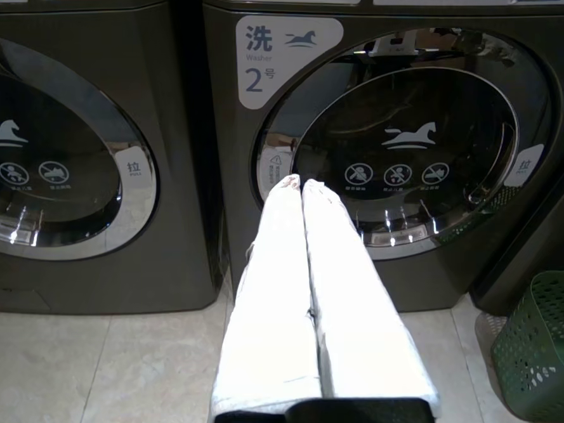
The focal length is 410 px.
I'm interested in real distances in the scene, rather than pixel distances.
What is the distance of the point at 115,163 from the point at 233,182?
223 mm

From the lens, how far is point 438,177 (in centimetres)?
83.2

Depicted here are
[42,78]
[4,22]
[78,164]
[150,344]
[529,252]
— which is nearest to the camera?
[4,22]

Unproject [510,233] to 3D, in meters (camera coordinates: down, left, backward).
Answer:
(0.052, -0.544, -1.023)

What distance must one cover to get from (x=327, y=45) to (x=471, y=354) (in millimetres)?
952

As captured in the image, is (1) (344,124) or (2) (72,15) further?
(1) (344,124)

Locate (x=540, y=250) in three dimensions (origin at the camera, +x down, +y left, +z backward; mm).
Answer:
(94, -615, -1022)

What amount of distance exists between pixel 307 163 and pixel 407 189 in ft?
0.710

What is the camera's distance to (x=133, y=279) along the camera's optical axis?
1.045m

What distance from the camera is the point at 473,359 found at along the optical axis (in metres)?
1.151

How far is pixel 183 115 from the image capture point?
2.389ft

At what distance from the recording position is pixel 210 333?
3.834ft

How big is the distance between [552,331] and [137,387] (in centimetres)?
110.9

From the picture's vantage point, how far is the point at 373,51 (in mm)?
617

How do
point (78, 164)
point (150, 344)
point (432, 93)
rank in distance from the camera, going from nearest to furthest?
point (432, 93) → point (78, 164) → point (150, 344)

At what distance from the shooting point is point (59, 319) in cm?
116.6

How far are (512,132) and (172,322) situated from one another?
37.51 inches

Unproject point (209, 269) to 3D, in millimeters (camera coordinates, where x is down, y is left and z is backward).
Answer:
(152, 195, -1101)

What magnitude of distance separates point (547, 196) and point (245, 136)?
67.3 cm

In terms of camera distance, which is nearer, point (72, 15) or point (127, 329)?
point (72, 15)

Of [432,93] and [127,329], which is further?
[127,329]

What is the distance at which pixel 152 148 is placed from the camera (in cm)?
74.9

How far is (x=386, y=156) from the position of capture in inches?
30.84
